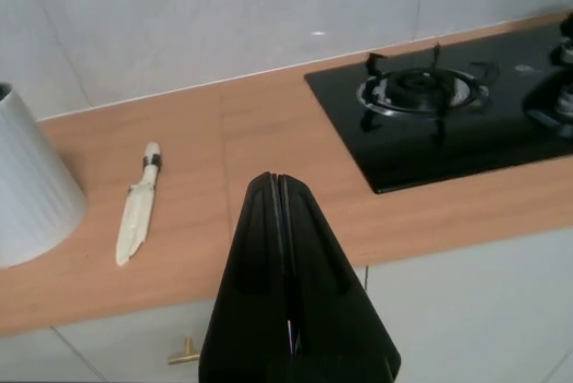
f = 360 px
<question>teleop here, will the knife fit between the pads at 9 centimeters open? Answer yes or no.</question>
<answer>yes</answer>
<question>Which lies at a shorter distance from the camera: the black gas hob or the knife?</question>
<answer>The knife is nearer.</answer>
